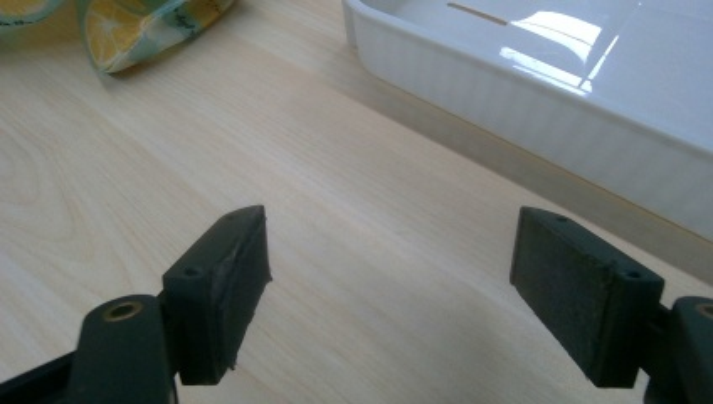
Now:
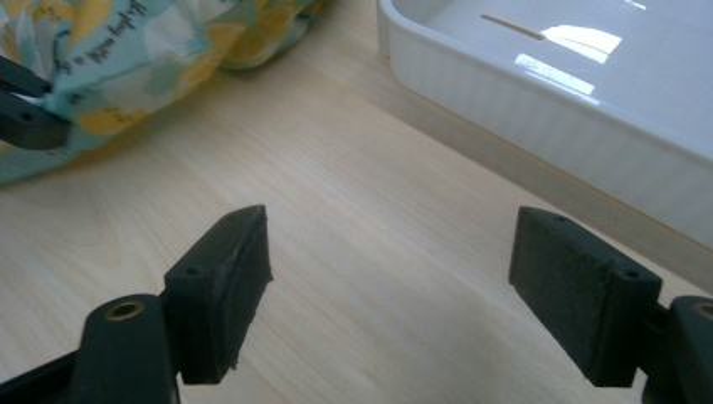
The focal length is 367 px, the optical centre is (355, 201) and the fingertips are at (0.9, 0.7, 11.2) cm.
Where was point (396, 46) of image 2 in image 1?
[362, 35]
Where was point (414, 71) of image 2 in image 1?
[383, 60]
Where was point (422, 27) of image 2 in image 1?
[392, 17]
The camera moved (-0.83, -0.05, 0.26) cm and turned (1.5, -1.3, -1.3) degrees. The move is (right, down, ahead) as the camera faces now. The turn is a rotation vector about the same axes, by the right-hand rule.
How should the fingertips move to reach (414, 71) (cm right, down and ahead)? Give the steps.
In image 1: (383, 60)
Lens distortion: small
Without the rotation = (383, 60) rotated by (-1.5, 1.3, 1.3) degrees = (394, 71)
Disparity in x = 394 - 414 = -20 px
Pixels from centre = 394 - 355 = 39 px
Depth = (focal length * move right - pixels from centre * move ahead) / disparity = (367 * (-0.83) - 39 * 0.26) / (-20) = (-304.61 - 10.14) / (-20) = -314.75 / (-20) = 15.7 cm
Right of the camera = (x - centre x) * depth / focal length = (414 - 355) * 15.7 / 367 = 2.5 cm
Down from the camera = (y - centre y) * depth / focal length = (71 - 201) * 15.7 / 367 = -5.6 cm
Offset = (right, down, depth) - fingertips = (2.5, -5.6, 15.7) - (0.9, 0.7, 11.2) = (1.6, -6.3, 4.5) cm
Between the fingers? no
